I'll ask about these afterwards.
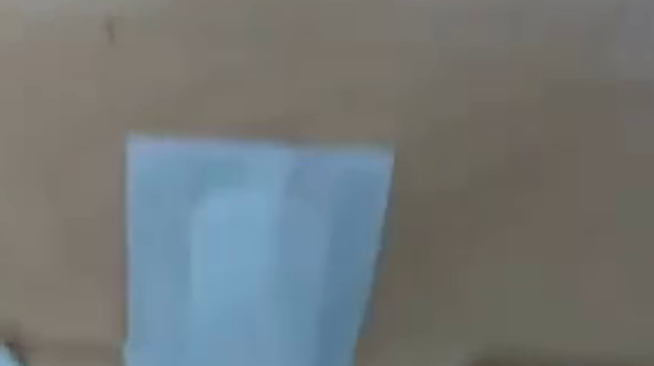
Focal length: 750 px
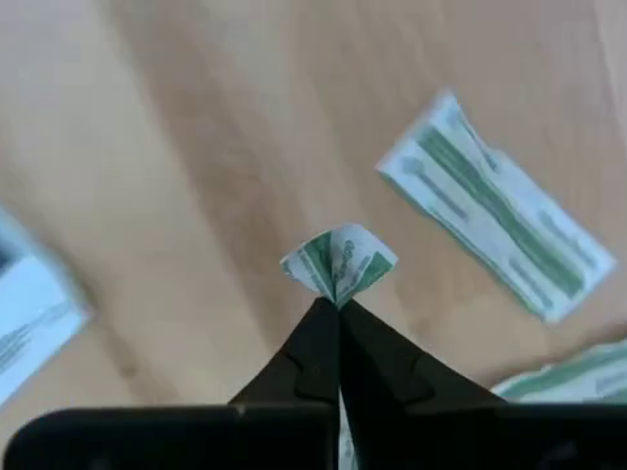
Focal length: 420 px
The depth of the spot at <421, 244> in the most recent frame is 14.2 cm.
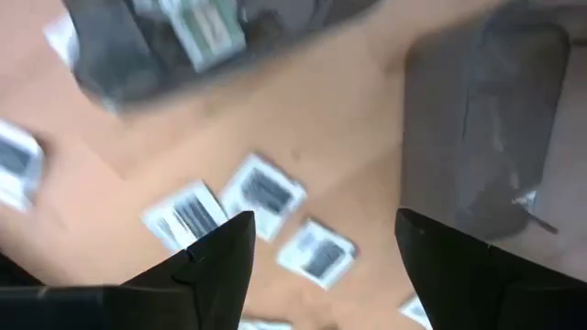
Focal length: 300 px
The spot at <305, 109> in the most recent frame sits 20.9 cm from the camera.
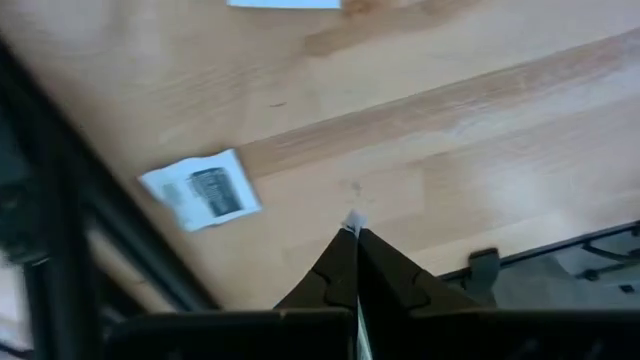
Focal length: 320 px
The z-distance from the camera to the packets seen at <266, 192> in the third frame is 22.7 cm.
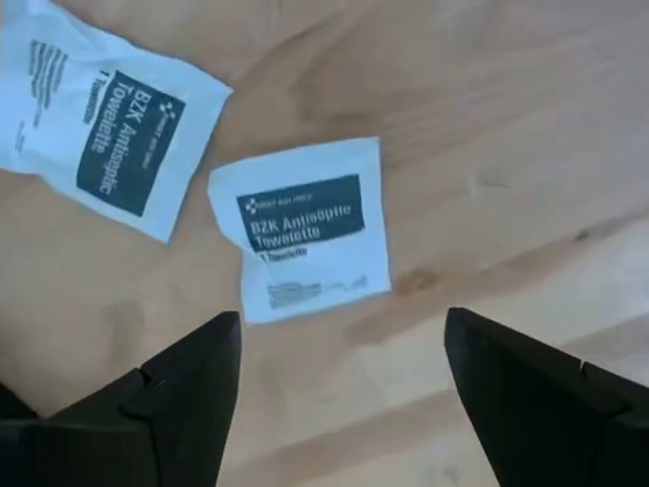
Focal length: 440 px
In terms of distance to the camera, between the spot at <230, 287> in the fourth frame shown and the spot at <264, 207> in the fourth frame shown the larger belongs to the spot at <230, 287> in the fourth frame shown.
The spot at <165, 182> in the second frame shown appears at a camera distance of 12.2 cm.
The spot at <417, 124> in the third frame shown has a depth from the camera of 22.1 cm.
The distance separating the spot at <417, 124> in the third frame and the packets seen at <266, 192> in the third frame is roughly 12.4 cm.
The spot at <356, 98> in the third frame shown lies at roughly 21.0 cm from the camera.
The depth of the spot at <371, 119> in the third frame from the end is 21.7 cm.
